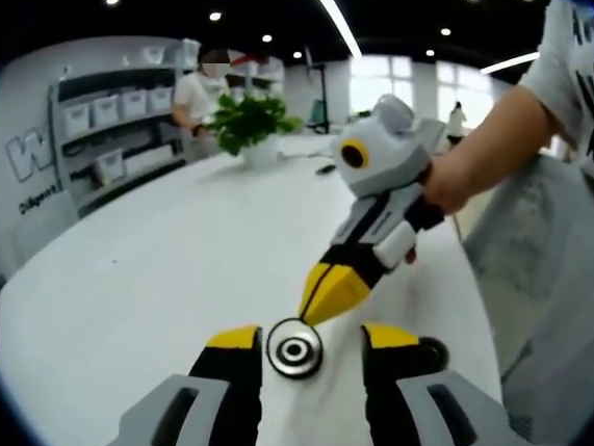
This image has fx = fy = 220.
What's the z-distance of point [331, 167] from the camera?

It's roughly 70.2 cm from the lens.

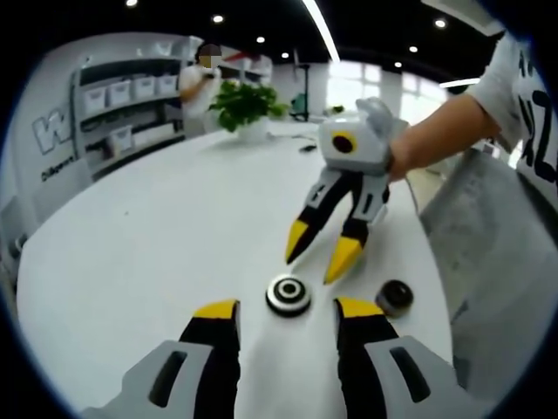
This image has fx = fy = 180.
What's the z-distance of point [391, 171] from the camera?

It's roughly 20.8 cm from the lens.

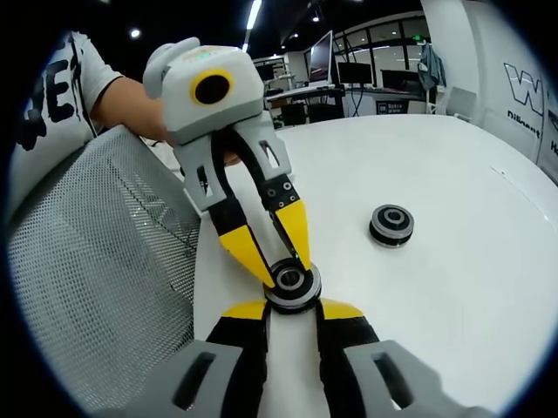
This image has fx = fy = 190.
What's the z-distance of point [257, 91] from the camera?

It's roughly 10.9 cm from the lens.

